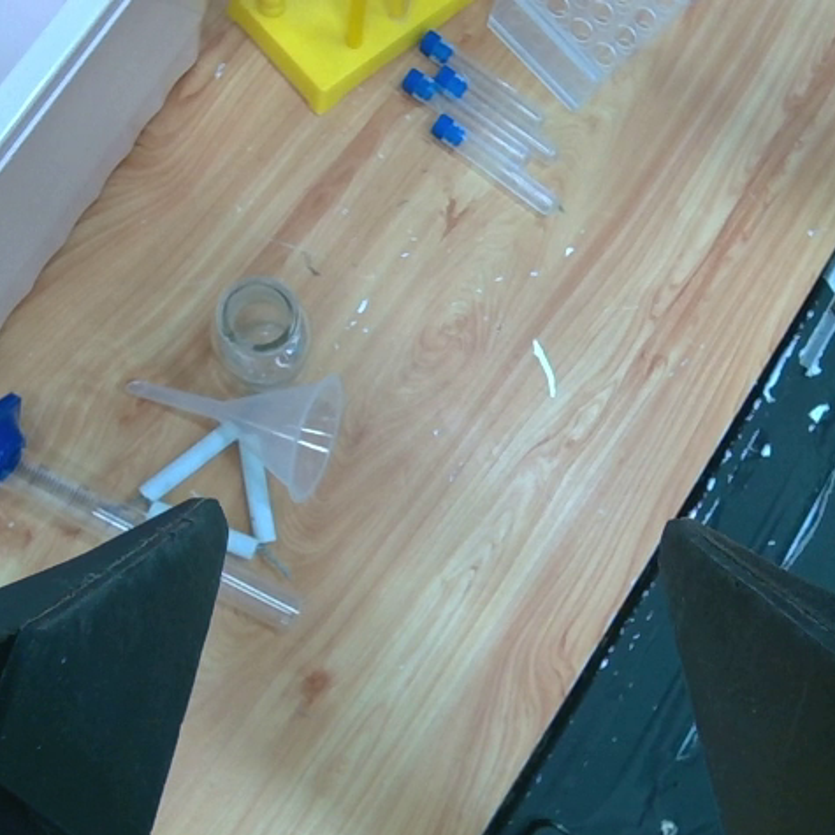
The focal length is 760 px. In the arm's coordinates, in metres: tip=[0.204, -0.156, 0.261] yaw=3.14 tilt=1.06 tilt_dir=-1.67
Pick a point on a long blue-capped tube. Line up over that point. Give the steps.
Long blue-capped tube: at (447, 130)
Going straight down, the gripper lands at: (357, 550)
Gap right in the picture ≈ 0.040 m
Gap up in the picture ≈ 0.234 m
Picture right, in the arm's axes = (cos(yaw), sin(yaw)) = (cos(3.14), sin(3.14)) = (-1.000, 0.002)
Picture up, in the arm's axes = (-sin(yaw), cos(yaw)) = (-0.002, -1.000)
Move = gap right × picture right + gap up × picture up = 0.040 × (-1.000, 0.002) + 0.234 × (-0.002, -1.000) = (-0.040, -0.234) m
Target = tip + move = (0.204, -0.156) + (-0.040, -0.234) = (0.164, -0.390) m
Length of the move = √((-0.040)² + (-0.234)²) = 0.237 m
Lined up already (within 0.02 m)? 0.237 ≥ 0.02, so no
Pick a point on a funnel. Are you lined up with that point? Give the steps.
Funnel: at (287, 421)
Going straight down, the gripper lands at: (357, 550)
Gap right in the picture ≈ -0.038 m
Gap up in the picture ≈ 0.061 m
Picture right, in the arm's axes = (cos(yaw), sin(yaw)) = (cos(3.14), sin(3.14)) = (-1.000, 0.002)
Picture up, in the arm's axes = (-sin(yaw), cos(yaw)) = (-0.002, -1.000)
Move = gap right × picture right + gap up × picture up = -0.038 × (-1.000, 0.002) + 0.061 × (-0.002, -1.000) = (0.038, -0.061) m
Target = tip + move = (0.204, -0.156) + (0.038, -0.061) = (0.242, -0.217) m
Length of the move = √(0.038² + (-0.061)²) = 0.072 m
Lined up (within 0.02 m)? 0.072 ≥ 0.02, so no
